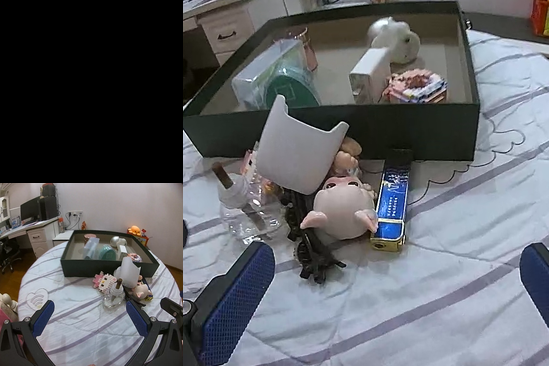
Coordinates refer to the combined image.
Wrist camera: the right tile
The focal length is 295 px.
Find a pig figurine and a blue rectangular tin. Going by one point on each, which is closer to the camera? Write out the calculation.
Pig figurine: pixel (343, 208), depth ≈ 17.1 cm
Blue rectangular tin: pixel (394, 200), depth ≈ 19.5 cm
Depths: 17.1 < 19.5
Closer: pig figurine
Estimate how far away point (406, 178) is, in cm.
20.7
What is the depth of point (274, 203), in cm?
19.7
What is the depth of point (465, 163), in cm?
22.6
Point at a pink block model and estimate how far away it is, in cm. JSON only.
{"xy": [414, 86], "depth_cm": 27.0}
